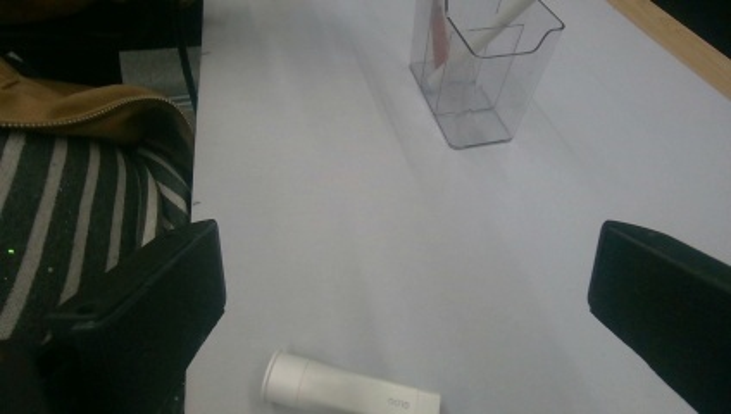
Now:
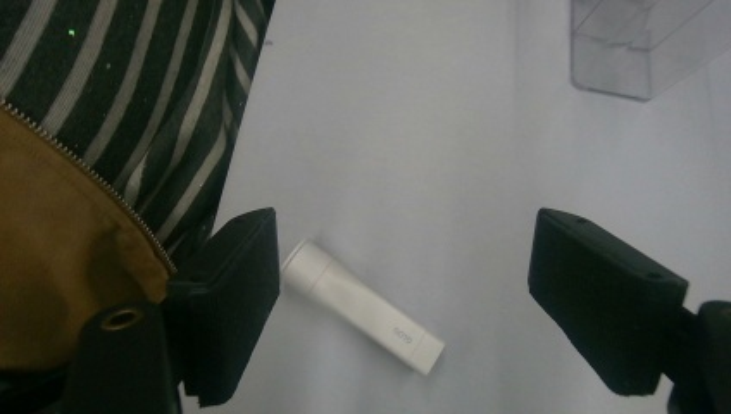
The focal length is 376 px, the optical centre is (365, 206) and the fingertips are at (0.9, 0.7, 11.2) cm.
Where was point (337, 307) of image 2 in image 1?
[326, 402]
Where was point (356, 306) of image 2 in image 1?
[344, 393]
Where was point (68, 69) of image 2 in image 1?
[10, 285]
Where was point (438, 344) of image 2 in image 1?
[434, 397]
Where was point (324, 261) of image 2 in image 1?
[301, 363]
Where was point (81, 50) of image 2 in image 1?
[22, 264]
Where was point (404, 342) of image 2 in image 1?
[402, 408]
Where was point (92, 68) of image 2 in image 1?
[34, 276]
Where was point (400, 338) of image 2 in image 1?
[398, 406]
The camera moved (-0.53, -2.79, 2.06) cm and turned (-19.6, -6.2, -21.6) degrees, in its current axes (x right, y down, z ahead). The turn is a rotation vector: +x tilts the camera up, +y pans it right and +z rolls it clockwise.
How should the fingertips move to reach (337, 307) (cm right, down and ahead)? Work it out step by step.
In image 1: (326, 402)
Lens distortion: small
With the camera's turn undone = (326, 402) rotated by (19.6, 6.2, 21.6) degrees = (329, 243)
Parallax in y = 243 - 307 = -64 px
Pixels from centre = 243 - 206 = 37 px
Depth = (focal length * move down - pixels from centre * move ahead) / parallax = (376 * (-2.79) - 37 * 2.06) / (-64) = (-1049.04 - 76.22) / (-64) = -1125.26 / (-64) = 17.6 cm
Right of the camera = (x - centre x) * depth / focal length = (337 - 365) * 17.6 / 376 = -1.3 cm
Down from the camera = (y - centre y) * depth / focal length = (307 - 206) * 17.6 / 376 = 4.7 cm
Offset = (right, down, depth) - fingertips = (-1.3, 4.7, 17.6) - (0.9, 0.7, 11.2) = (-2.2, 4.0, 6.4) cm
If I closed now, would that point be between the fingertips? no
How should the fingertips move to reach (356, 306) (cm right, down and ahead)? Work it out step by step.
In image 1: (344, 393)
Lens distortion: small
With the camera's turn undone = (344, 393) rotated by (19.6, 6.2, 21.6) degrees = (346, 242)
Parallax in y = 242 - 306 = -64 px
Pixels from centre = 242 - 206 = 36 px
Depth = (focal length * move down - pixels from centre * move ahead) / parallax = (376 * (-2.79) - 36 * 2.06) / (-64) = (-1049.04 - 74.16) / (-64) = -1123.2 / (-64) = 17.6 cm
Right of the camera = (x - centre x) * depth / focal length = (356 - 365) * 17.6 / 376 = -0.4 cm
Down from the camera = (y - centre y) * depth / focal length = (306 - 206) * 17.6 / 376 = 4.7 cm
Offset = (right, down, depth) - fingertips = (-0.4, 4.7, 17.6) - (0.9, 0.7, 11.2) = (-1.3, 4.0, 6.4) cm
If I closed now, would that point be between the fingertips? no
